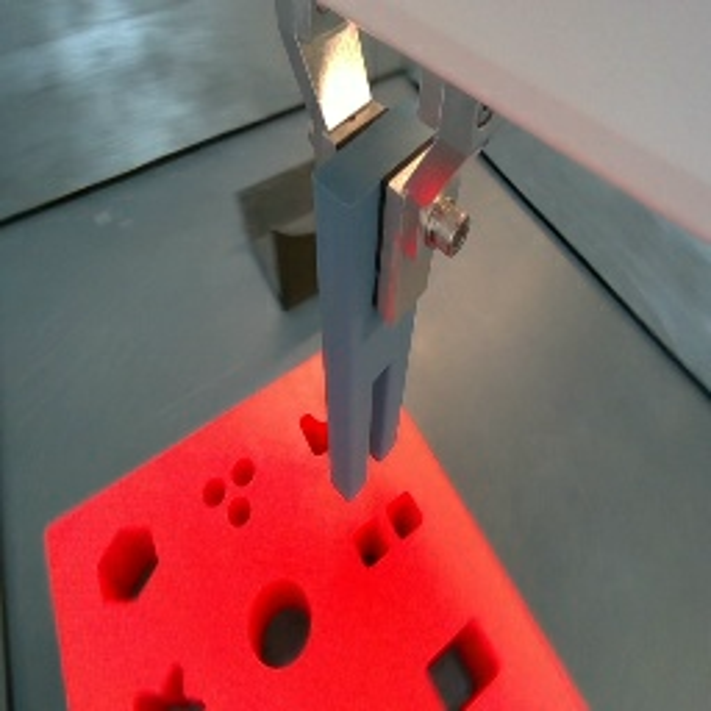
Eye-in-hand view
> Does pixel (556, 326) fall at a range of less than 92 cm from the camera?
yes
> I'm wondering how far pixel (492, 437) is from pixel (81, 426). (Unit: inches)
roughly 13.1 in
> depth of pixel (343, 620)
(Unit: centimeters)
roughly 24.1 cm
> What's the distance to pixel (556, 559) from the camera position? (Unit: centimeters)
roughly 30.7 cm
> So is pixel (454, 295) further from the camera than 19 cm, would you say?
yes
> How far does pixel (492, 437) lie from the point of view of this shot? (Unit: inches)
roughly 13.8 in
